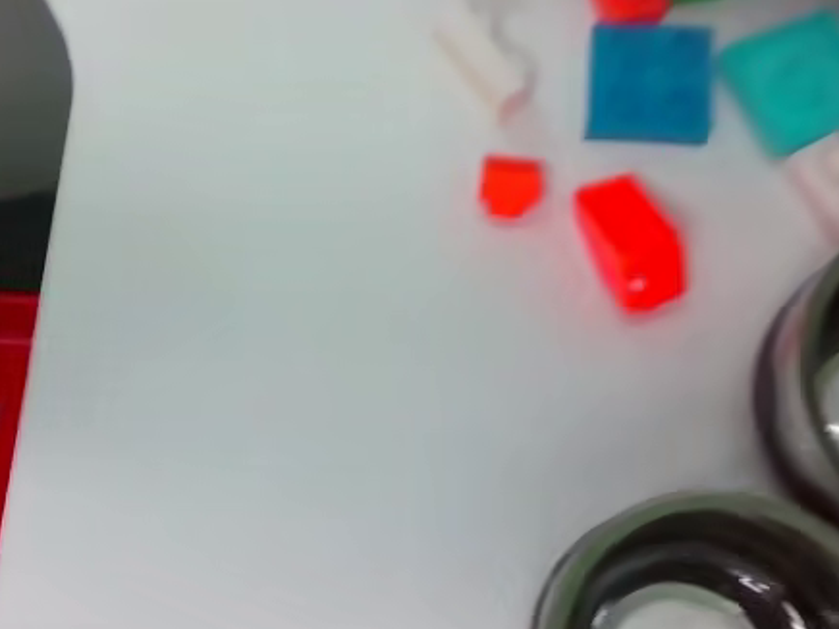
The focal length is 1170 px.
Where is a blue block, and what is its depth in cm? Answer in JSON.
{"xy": [650, 68], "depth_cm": 31.5}
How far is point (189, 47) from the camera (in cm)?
34.2
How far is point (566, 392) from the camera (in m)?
0.300
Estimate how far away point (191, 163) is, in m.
0.331
